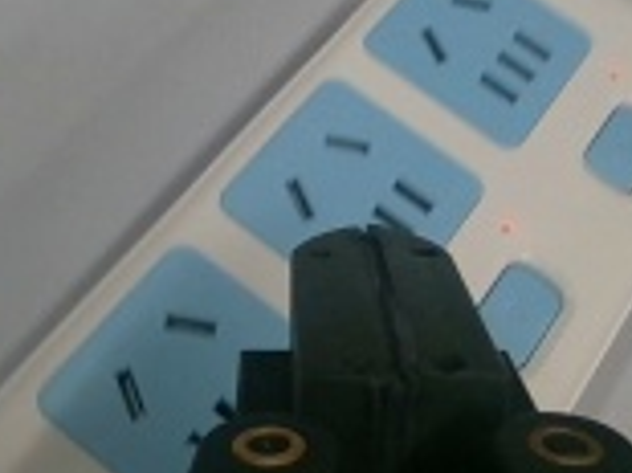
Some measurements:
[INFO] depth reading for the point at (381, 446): 8 cm
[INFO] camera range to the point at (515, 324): 14 cm
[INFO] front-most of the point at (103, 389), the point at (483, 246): the point at (103, 389)
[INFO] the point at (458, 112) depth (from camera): 16 cm
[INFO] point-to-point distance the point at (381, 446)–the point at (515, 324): 7 cm
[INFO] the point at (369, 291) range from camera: 9 cm
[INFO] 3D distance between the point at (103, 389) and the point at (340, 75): 7 cm
